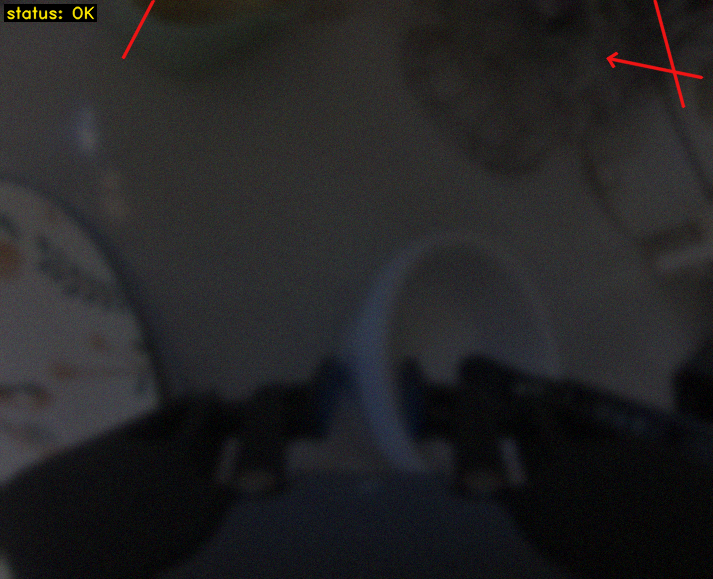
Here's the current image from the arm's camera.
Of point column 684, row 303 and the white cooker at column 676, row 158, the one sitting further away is point column 684, row 303.
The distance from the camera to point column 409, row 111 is 267 mm.
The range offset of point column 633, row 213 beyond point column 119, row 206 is 187 mm.
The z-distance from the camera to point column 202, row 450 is 76 mm.
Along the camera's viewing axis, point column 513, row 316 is 195 mm out.
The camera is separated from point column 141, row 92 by 183 mm.
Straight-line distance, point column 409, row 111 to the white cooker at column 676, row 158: 285 mm.
